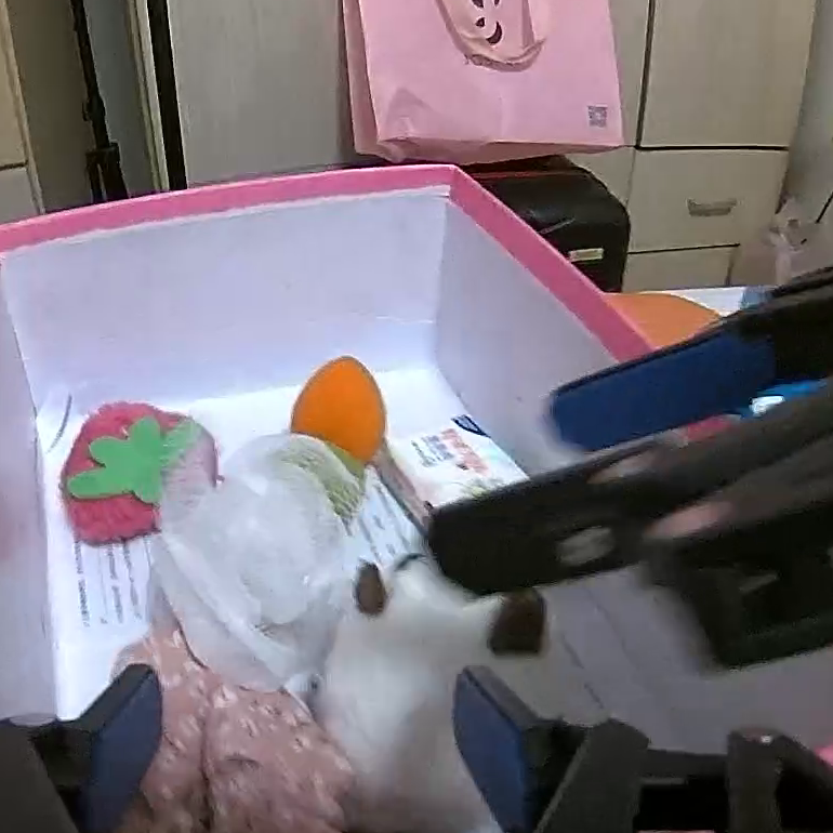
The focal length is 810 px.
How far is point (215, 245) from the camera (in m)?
0.331
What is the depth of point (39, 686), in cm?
23.6
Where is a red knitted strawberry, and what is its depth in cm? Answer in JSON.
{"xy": [133, 485], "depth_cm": 30.3}
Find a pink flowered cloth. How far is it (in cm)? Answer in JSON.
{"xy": [258, 779], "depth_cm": 19.5}
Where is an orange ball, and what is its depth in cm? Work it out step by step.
Pixel: (338, 411)
Edges: (304, 386), (386, 426)
Span in the image = √((386 − 304)² + (426 − 386)²) = 91 px
Real span ≈ 3.8 cm
Depth = focal length × real span / span in the image = 810 × 3.8 / 91 = 33.8 cm
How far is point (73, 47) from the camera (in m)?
1.060
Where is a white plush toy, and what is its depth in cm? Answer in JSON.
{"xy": [398, 681], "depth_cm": 20.5}
